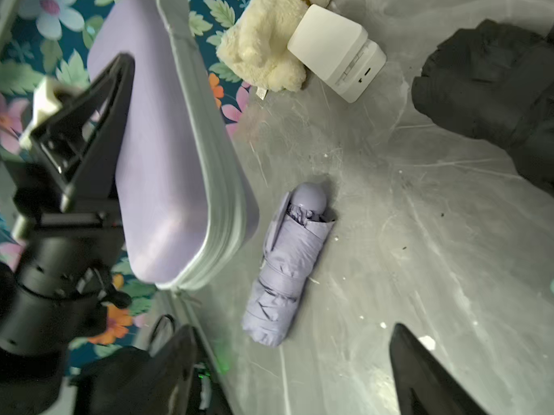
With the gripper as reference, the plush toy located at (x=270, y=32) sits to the left.
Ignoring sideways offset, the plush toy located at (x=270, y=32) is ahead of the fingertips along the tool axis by 15.1 inches.
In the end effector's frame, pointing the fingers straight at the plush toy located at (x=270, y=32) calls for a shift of 0.9 inches to the left and 3.8 inches up.
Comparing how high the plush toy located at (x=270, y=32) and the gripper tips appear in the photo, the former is higher.
